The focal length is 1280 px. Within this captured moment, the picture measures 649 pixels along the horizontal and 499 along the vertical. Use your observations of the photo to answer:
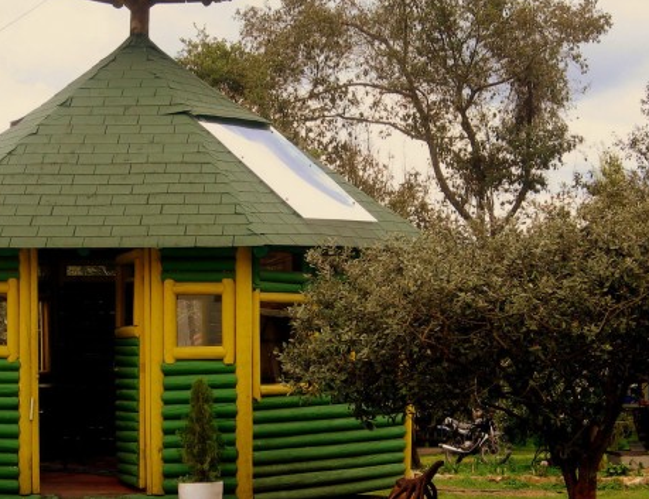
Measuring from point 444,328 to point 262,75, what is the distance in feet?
59.2

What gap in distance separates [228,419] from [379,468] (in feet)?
8.50

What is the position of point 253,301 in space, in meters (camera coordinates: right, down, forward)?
(-0.78, 0.58, 14.07)

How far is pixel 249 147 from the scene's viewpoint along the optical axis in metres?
15.8

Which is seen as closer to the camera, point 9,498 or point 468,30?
point 9,498

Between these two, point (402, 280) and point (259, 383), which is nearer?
point (402, 280)

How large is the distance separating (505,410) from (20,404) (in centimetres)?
541

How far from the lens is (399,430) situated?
16182 millimetres

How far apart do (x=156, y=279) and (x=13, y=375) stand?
1907mm

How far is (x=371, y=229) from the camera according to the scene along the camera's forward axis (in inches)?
614

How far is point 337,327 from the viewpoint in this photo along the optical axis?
41.4 ft

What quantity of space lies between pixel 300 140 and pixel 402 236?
16.4 meters

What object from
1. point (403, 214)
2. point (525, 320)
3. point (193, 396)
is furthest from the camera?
point (403, 214)

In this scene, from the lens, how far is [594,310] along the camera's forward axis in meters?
11.3

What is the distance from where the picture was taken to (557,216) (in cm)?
1200

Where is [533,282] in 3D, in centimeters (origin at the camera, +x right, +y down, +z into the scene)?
(191, 30, 1164)

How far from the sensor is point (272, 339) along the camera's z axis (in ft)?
47.9

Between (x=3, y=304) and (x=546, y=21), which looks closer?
(x=3, y=304)

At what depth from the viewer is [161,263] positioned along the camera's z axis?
1396cm

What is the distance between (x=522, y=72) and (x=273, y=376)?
55.0 feet

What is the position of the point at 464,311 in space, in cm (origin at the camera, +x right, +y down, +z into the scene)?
(126, 56, 1152)

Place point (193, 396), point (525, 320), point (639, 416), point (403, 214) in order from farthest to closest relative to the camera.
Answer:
1. point (403, 214)
2. point (639, 416)
3. point (193, 396)
4. point (525, 320)

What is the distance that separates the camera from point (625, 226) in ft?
38.6
